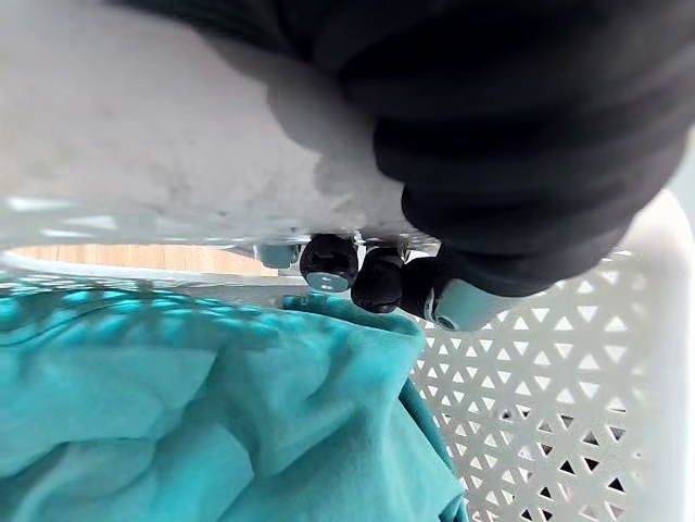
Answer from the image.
(1) How far back from pixel (13, 241) is pixel (24, 447) along the optical axis (cm)? A rough figure will do.
Solution: 3 centimetres
(2) I'd like the distance from the camera to pixel (114, 313). In cm, please. A rough figure will do.
Solution: 13 centimetres
(3) Is the camera closer to pixel (383, 170) than to pixel (662, 398)?
Solution: Yes
(4) Find the distance between pixel (336, 429) and the camera. In cm, please. A rough figure will do.
Solution: 11 centimetres
(5) Work out how far pixel (383, 170) is from pixel (173, 209). In cm, please. A rough figure will do.
Solution: 4 centimetres
(6) Depth of pixel (173, 209) from the viewer (cm)? A rough figure will do.
Solution: 6 centimetres
